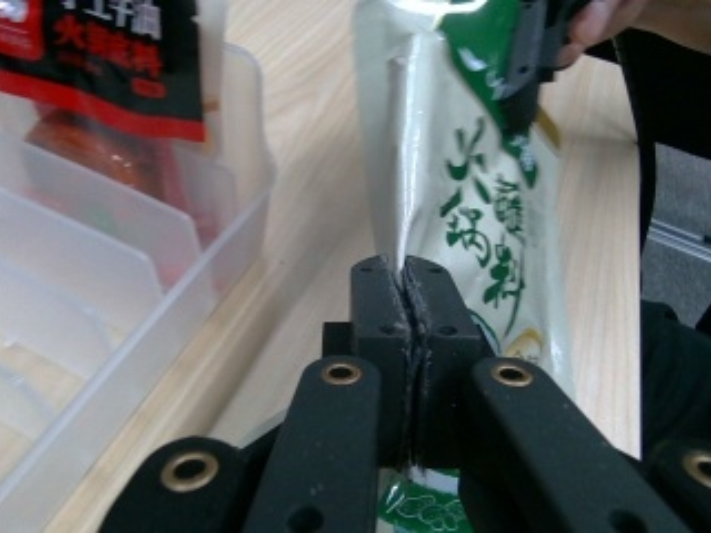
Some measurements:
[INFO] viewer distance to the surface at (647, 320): 13.2 inches
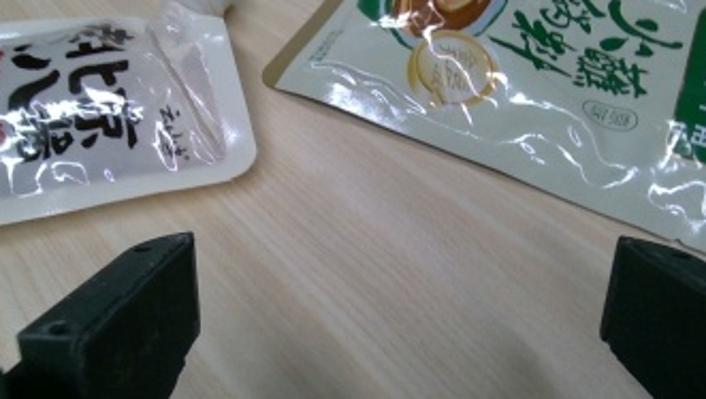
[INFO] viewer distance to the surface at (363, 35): 6.6 inches
